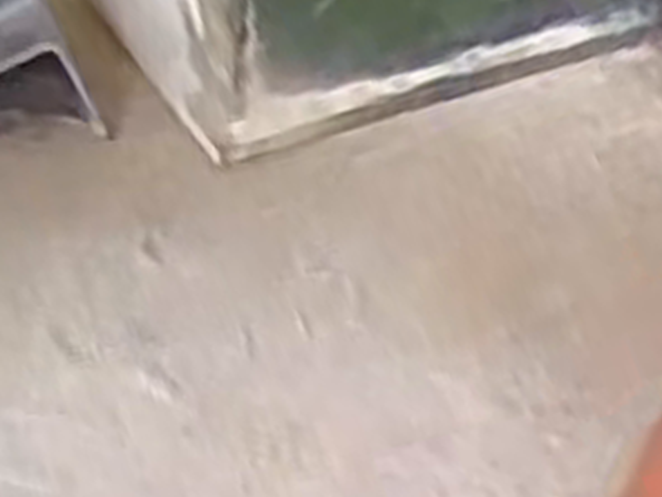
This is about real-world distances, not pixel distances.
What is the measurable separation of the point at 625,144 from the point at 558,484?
0.179m

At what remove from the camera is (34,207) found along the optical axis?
0.619 meters

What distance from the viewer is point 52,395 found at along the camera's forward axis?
56.4 centimetres

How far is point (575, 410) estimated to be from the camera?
562 mm

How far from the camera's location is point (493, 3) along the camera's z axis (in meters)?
0.668

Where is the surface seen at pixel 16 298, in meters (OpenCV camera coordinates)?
(-0.114, 0.018, 0.596)

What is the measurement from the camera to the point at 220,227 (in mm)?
614

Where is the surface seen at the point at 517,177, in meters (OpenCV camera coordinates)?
(0.072, -0.027, 0.649)

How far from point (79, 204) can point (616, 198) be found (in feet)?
0.679

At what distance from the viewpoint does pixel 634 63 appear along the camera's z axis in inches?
27.72

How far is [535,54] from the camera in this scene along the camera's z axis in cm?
69.3

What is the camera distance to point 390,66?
0.660 m

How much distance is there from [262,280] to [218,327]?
0.026m

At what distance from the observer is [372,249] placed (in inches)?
24.12

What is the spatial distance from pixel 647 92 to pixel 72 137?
0.238 m

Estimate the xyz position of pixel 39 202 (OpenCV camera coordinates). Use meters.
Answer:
(-0.110, -0.017, 0.619)

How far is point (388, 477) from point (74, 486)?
0.104m

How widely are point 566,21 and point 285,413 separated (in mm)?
228
